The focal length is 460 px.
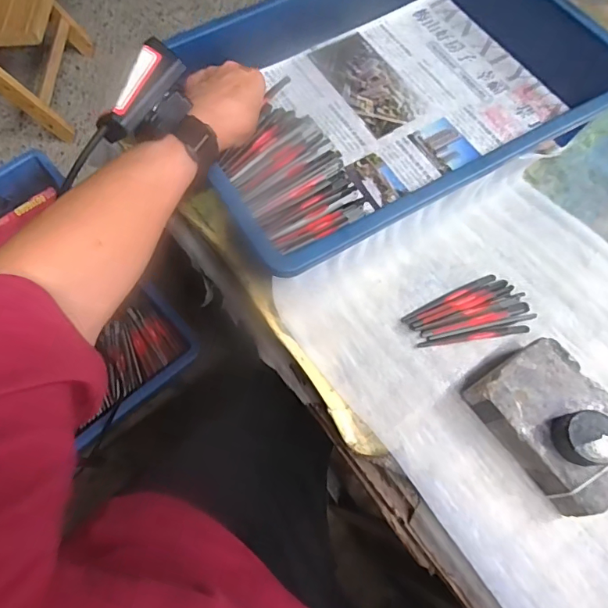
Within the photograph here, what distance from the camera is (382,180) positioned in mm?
496

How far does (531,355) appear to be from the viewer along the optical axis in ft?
1.314

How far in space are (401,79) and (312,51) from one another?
11.2 centimetres

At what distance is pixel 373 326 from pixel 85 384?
10.74 inches

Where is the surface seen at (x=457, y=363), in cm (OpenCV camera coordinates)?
(13.5, 5.4, 42.9)

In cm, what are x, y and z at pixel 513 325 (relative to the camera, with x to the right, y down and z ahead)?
(18.9, 2.0, 44.7)

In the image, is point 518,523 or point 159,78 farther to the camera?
point 518,523

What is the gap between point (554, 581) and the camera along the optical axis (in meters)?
0.365

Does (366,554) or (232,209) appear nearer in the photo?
(232,209)

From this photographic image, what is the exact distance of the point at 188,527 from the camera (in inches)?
14.95

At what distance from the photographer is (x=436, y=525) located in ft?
1.213

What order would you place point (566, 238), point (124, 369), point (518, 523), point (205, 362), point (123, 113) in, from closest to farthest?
point (123, 113) → point (518, 523) → point (566, 238) → point (124, 369) → point (205, 362)

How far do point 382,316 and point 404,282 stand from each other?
1.71 inches

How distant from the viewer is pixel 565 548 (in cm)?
37.7

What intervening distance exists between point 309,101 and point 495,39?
252 mm

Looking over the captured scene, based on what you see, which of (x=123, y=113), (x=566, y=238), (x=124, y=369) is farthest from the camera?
(x=124, y=369)

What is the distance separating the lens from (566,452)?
0.373 metres

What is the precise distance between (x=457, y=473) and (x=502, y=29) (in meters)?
0.520

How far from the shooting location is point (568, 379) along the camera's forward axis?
394 mm

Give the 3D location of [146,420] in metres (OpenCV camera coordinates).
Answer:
(-0.294, 0.216, 0.814)

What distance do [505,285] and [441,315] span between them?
0.237ft

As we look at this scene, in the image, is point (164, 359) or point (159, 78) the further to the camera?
point (164, 359)

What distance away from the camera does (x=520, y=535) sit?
0.374 metres
